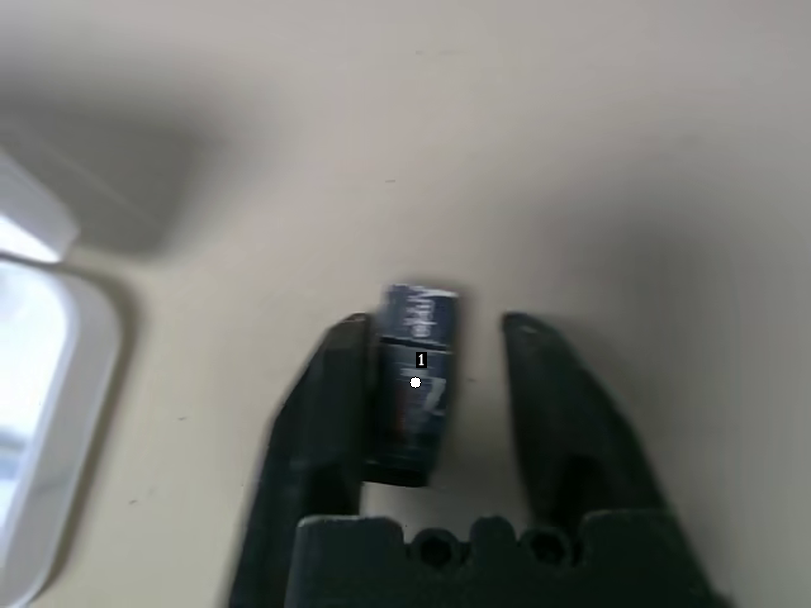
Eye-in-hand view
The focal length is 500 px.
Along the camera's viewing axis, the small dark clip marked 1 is 110 millimetres out.
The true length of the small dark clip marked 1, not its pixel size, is 45 millimetres.
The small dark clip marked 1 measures 17 millimetres across.
